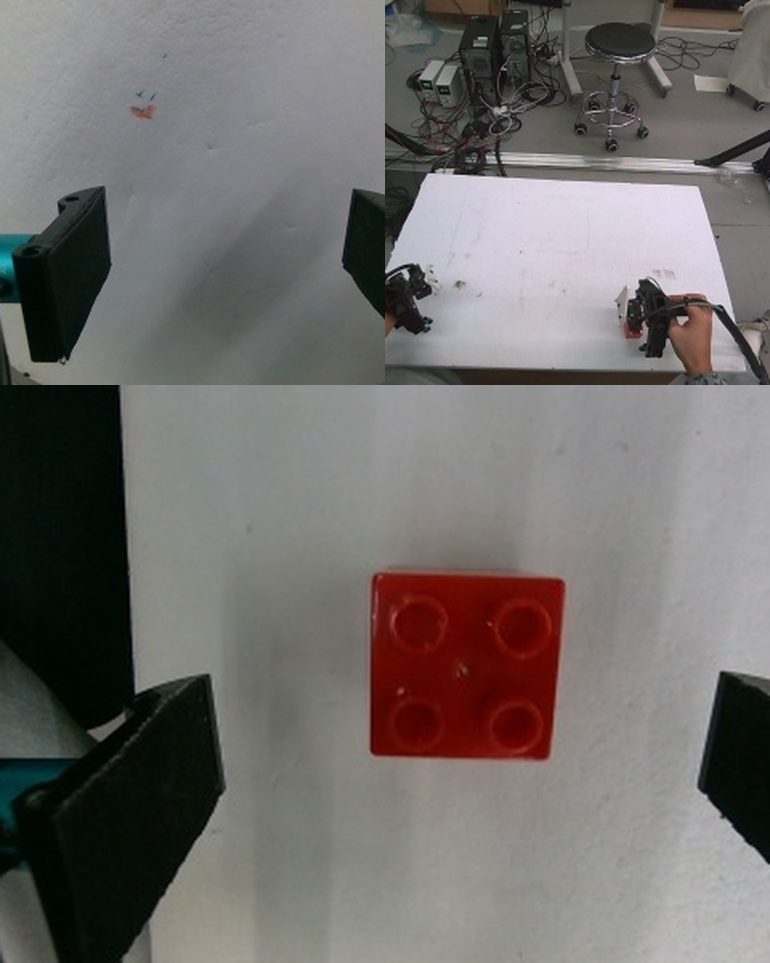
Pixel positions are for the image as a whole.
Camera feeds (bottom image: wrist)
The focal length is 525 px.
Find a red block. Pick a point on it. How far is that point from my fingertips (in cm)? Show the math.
Where the fingertips would meet: pixel (444, 703), depth: about 11.2 cm
Red block: pixel (465, 665), depth: about 8.9 cm
Forward = object depth - fingertip depth = 8.9 - 11.2 = -2.3 cm
Right of the fingertips: about 0.2 cm
Down from the fingertips: about -0.8 cm
Distance = sqrt(forward^2 + right^2 + down^2) = sqrt((-2.3)^2 + 0.2^2 + (-0.8)^2) = 2.4 cm
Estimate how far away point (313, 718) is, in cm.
13.0
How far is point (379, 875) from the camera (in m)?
0.140
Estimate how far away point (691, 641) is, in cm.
13.0
